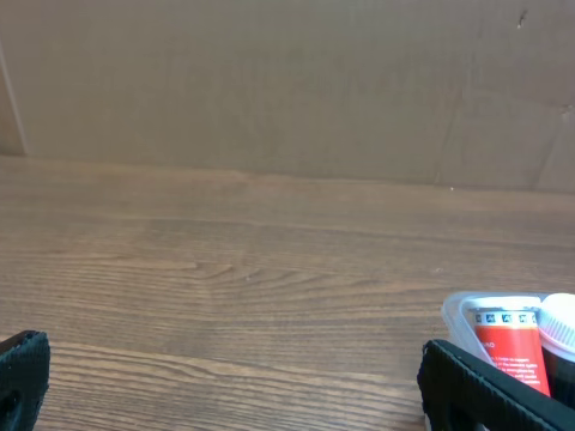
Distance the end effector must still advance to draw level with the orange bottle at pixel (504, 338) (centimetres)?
7.7 cm
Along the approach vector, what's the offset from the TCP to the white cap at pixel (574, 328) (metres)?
0.075 m
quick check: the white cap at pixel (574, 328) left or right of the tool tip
Right
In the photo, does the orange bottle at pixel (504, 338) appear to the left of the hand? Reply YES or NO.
NO
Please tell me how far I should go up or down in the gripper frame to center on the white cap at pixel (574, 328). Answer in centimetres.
Down 6.0 cm
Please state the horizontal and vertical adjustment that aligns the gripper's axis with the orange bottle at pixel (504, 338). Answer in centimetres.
Right 13.8 cm; down 6.9 cm
